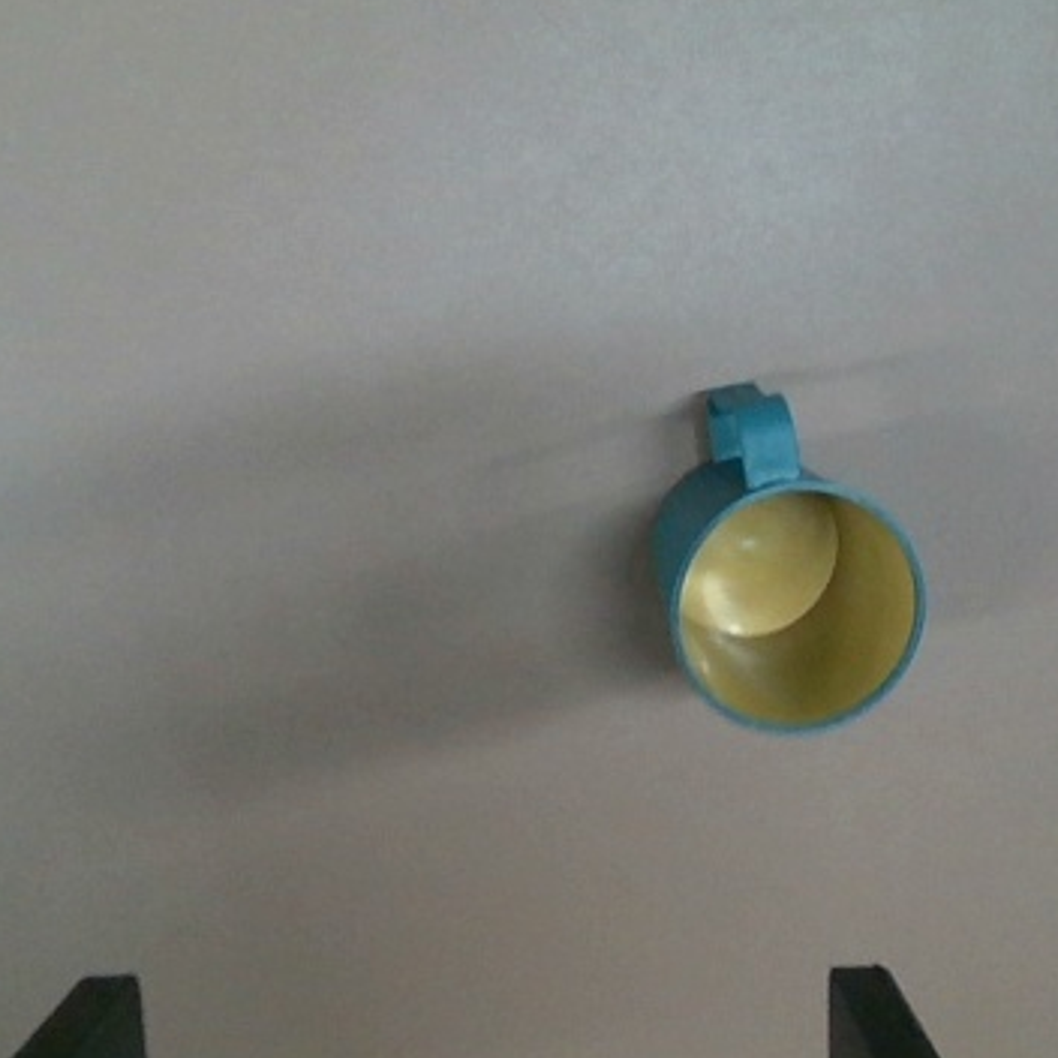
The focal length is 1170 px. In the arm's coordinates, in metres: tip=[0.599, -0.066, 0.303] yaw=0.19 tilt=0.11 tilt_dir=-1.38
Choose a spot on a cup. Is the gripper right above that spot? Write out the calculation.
Cup: pixel (785, 572)
Where the gripper would land: (533, 540)
Gap right in the picture ≈ 0.101 m
Gap up in the picture ≈ -0.014 m
Picture right, in the arm's axes = (cos(yaw), sin(yaw)) = (cos(0.19), sin(0.19)) = (0.982, 0.189)
Picture up, in the arm's axes = (-sin(yaw), cos(yaw)) = (-0.189, 0.982)
Move = gap right · picture right + gap up · picture up = 0.101 · (0.982, 0.189) + (-0.014) · (-0.189, 0.982) = (0.102, 0.005) m
New position = tip + move = (0.599, -0.066) + (0.102, 0.005) = (0.701, -0.061) m
Distance to move = √(0.102² + 0.005²) = 0.102 m
Lined up (within 0.02 m)? 0.102 ≥ 0.02, so no
